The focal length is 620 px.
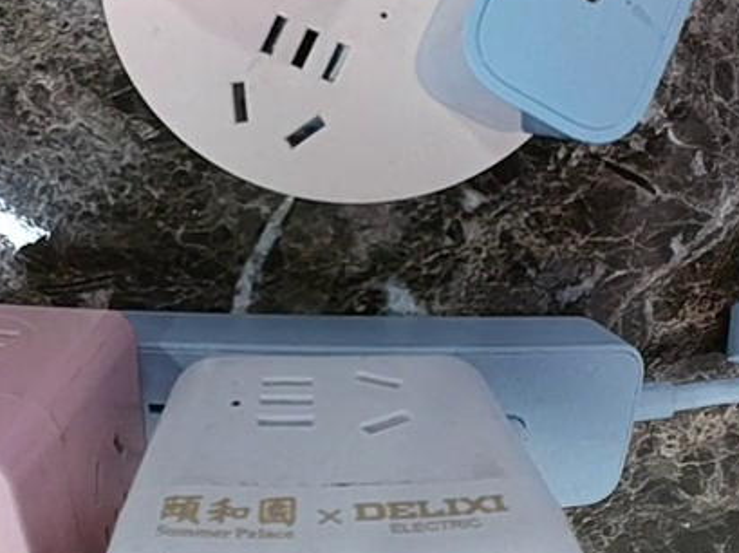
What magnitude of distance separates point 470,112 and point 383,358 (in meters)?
0.045

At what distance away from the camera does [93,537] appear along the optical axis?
90mm

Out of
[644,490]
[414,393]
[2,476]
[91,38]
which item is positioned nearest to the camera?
[2,476]

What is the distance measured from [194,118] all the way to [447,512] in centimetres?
8.3

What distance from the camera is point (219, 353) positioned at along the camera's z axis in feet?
0.411

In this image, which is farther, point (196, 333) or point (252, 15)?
point (196, 333)

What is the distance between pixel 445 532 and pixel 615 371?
0.275 ft

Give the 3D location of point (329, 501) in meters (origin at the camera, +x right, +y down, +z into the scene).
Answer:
(-0.004, 0.026, 0.069)

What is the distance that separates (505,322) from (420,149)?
0.177ft

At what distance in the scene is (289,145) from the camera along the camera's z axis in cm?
11.4

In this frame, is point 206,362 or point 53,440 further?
point 206,362

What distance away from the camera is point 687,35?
5.54 inches

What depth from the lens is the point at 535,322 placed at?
147 millimetres

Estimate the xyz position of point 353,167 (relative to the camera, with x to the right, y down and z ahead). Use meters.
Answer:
(-0.003, -0.021, 0.116)

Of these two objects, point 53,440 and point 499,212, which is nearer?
point 53,440

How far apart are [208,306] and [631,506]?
14.3cm

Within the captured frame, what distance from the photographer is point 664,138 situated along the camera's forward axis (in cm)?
14.7

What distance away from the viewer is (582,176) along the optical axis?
5.85 inches

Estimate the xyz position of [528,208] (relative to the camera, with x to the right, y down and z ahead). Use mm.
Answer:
(39, -17, 150)

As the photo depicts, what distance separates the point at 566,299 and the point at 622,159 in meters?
0.039

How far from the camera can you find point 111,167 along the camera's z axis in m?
0.140

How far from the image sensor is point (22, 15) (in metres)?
0.128

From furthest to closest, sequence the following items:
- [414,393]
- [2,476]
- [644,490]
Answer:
[644,490] → [414,393] → [2,476]
